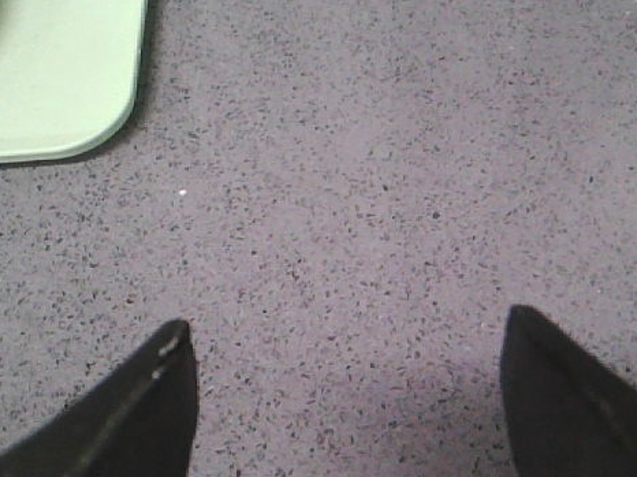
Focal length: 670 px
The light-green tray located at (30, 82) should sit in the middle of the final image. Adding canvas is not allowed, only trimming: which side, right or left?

right

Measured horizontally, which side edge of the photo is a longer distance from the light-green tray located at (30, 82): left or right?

right

